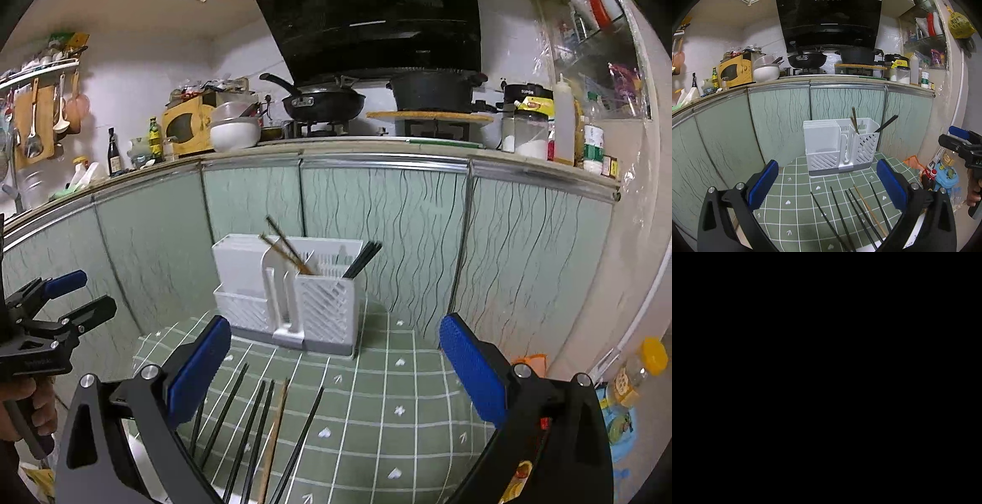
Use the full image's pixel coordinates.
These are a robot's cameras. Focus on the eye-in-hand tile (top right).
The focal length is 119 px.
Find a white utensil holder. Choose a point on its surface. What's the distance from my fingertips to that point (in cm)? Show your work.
Where the fingertips would meet: pixel (826, 159), depth ≈ 13.1 cm
White utensil holder: pixel (839, 147), depth ≈ 36.3 cm
Forward = object depth - fingertip depth = 36.3 - 13.1 = 23.2 cm
Right of the fingertips ≈ 3.8 cm
Down from the fingertips ≈ 2.4 cm
Distance = √(forward² + right² + down²) = √(23.2² + 3.8² + 2.4²) = 23.6 cm
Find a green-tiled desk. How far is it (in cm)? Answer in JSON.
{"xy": [796, 194], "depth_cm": 32.5}
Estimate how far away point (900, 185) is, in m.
0.07
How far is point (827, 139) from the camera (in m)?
0.36
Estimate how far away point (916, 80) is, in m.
0.62
